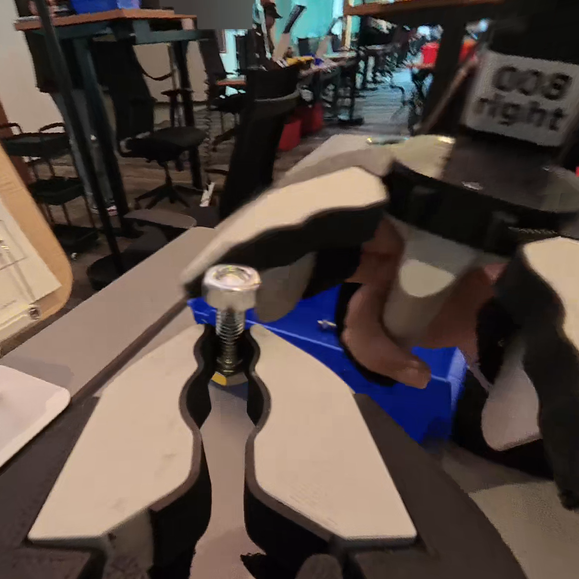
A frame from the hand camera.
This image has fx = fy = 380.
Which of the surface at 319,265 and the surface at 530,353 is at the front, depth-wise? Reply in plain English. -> The surface at 530,353 is closest.
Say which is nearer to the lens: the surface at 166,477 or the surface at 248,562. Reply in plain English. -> Should be the surface at 166,477.
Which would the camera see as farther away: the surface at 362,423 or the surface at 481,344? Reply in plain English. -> It would be the surface at 481,344.
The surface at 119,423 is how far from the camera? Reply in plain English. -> The surface at 119,423 sits about 3.1 in away.
